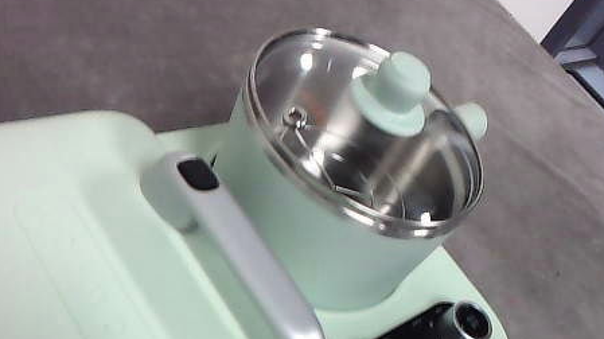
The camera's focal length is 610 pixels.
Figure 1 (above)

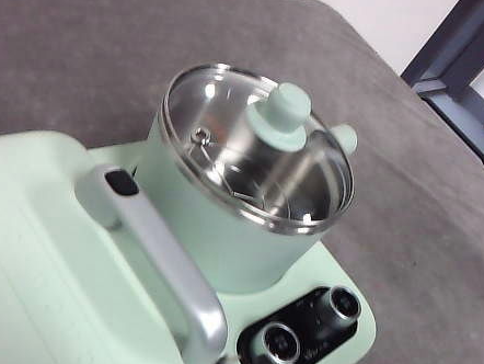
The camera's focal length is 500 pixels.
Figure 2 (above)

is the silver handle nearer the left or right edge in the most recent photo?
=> left
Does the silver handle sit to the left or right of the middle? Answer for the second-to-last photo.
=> left
